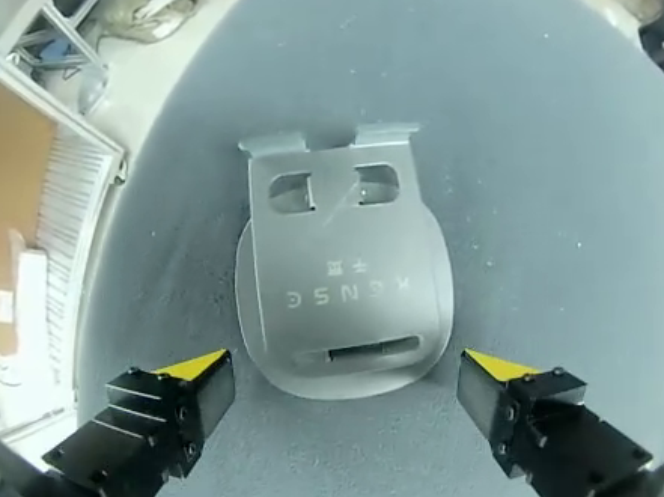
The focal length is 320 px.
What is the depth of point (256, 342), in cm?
11.7
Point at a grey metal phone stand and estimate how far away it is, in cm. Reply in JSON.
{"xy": [339, 273], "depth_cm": 10.3}
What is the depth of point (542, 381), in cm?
6.7
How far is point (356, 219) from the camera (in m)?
0.107
